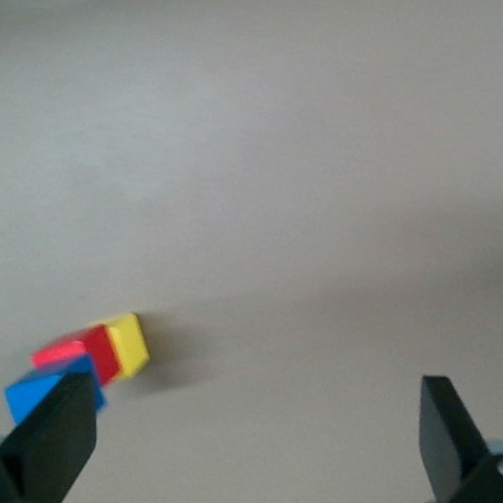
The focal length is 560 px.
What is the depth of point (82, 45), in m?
0.547
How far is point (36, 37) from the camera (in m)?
0.550
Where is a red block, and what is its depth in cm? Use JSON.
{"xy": [90, 340], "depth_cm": 48.4}
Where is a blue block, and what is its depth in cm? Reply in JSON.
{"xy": [25, 394], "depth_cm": 42.7}
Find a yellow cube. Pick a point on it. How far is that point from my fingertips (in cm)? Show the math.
Where the fingertips would meet: pixel (263, 390), depth ≈ 16.4 cm
Yellow cube: pixel (126, 336), depth ≈ 53.1 cm
Ahead = object depth - fingertip depth = 53.1 - 16.4 = 36.7 cm
Right of the fingertips ≈ -15.6 cm
Down from the fingertips ≈ 8.2 cm
Straight-line distance = sqrt(ahead^2 + right^2 + down^2) = sqrt(36.7^2 + (-15.6)^2 + 8.2^2) = 40.7 cm
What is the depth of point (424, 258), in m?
0.532
